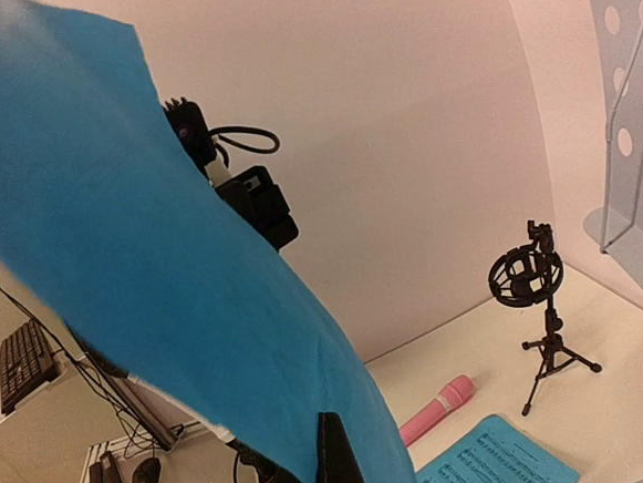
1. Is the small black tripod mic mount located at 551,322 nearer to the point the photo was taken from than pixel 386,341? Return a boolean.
true
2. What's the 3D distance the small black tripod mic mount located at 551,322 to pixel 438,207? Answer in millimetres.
roughly 318 mm
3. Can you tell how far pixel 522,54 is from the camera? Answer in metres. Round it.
roughly 0.66 m
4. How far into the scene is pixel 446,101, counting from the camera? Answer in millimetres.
roughly 661 mm
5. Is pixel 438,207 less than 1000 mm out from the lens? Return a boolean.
true
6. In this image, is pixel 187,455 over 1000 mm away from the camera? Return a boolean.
false
